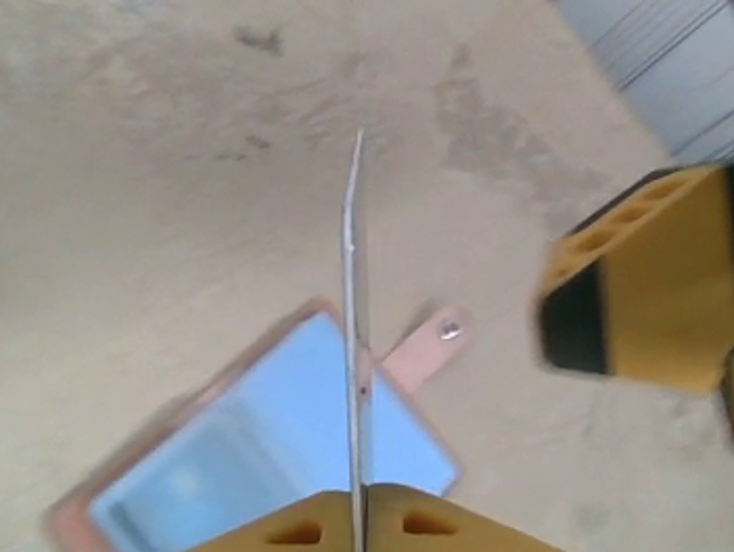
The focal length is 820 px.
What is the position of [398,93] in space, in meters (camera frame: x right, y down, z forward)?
(0.019, -0.113, 0.499)

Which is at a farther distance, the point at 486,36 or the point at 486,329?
the point at 486,36

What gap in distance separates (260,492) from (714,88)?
54.7 cm

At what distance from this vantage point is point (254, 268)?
37.8 centimetres

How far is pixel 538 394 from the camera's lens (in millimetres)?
444

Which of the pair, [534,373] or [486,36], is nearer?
[534,373]

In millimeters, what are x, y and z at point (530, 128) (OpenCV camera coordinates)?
(113, -102, 561)

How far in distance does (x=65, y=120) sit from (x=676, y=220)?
27.1cm

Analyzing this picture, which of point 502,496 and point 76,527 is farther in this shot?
point 502,496

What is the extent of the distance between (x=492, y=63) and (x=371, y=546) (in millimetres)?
535

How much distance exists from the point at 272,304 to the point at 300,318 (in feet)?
0.05

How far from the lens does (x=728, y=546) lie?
473 millimetres

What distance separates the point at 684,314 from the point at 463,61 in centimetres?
39.5

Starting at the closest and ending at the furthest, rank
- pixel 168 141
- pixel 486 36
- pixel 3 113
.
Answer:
pixel 3 113 → pixel 168 141 → pixel 486 36

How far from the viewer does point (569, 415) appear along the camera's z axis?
0.45m

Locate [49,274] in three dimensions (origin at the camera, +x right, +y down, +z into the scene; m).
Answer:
(-0.126, -0.001, 0.321)

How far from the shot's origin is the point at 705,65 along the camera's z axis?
678mm

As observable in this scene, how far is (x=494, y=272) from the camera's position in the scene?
47.1cm

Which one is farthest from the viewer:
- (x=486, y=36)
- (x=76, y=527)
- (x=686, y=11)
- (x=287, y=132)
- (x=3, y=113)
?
(x=686, y=11)

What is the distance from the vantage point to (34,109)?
13.81 inches

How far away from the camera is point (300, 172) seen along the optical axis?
0.42 m

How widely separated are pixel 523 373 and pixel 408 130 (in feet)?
0.52

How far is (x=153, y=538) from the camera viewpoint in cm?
29.2
